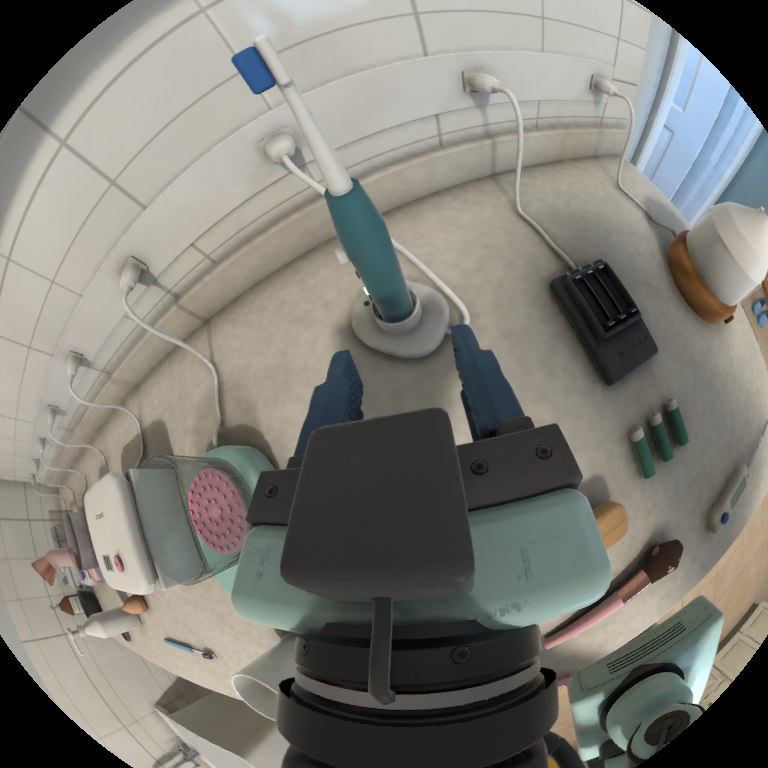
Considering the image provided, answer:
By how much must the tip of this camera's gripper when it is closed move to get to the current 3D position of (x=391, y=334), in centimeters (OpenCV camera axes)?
(-0.5, -2.9, 8.5)

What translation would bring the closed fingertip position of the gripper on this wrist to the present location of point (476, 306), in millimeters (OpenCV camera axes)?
(75, -58, 86)

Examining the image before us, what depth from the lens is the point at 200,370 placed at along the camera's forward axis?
0.31m

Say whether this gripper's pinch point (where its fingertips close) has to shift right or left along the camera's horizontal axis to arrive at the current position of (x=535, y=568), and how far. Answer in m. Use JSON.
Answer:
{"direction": "right", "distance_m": 0.019}

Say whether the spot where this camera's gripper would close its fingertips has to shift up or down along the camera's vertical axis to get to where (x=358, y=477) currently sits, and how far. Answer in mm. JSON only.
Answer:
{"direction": "down", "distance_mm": 32}

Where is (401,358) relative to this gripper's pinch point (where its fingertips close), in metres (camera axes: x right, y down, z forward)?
(0.004, -0.008, 0.093)

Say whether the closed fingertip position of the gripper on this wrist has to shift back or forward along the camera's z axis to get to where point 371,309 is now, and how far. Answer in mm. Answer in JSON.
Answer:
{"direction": "forward", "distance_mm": 75}

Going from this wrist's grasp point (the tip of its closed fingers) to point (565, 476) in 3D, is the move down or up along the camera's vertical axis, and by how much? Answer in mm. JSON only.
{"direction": "down", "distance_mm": 38}

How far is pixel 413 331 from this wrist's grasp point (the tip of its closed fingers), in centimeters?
8.7

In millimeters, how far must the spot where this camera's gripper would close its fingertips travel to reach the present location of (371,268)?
57

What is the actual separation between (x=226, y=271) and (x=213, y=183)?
113 mm

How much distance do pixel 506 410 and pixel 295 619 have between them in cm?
8.8

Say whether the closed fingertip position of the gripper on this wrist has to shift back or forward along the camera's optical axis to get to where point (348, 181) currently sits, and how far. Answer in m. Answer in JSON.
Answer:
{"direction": "back", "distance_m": 0.055}

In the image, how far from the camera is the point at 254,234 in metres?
0.26

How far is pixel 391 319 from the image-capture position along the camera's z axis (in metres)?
0.23

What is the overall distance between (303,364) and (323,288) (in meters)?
0.09

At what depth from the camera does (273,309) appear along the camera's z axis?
0.30m

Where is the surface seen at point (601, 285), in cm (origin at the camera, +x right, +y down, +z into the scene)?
(21.0, -9.5, 19.7)

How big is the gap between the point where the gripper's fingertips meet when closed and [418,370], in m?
0.09

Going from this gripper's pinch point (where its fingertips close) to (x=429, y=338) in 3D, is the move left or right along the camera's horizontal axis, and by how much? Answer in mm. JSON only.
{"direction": "right", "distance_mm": 27}
